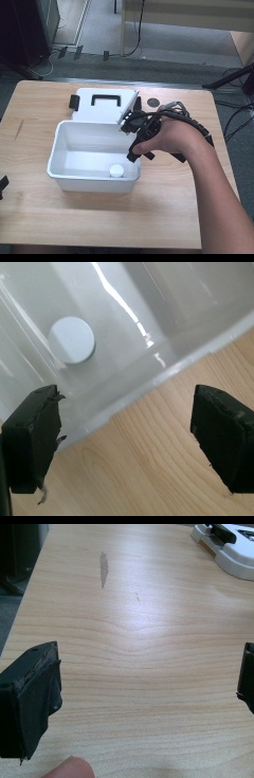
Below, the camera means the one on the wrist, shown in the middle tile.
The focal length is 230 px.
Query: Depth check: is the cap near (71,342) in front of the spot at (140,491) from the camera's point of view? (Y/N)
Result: Y
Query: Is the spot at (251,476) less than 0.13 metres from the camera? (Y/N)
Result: Y
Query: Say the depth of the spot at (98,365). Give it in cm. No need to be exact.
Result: 26 centimetres
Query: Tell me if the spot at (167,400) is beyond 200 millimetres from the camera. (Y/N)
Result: Y
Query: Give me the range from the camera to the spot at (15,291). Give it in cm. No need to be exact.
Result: 24 centimetres
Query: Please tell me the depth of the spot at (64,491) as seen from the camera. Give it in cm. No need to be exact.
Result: 27 centimetres
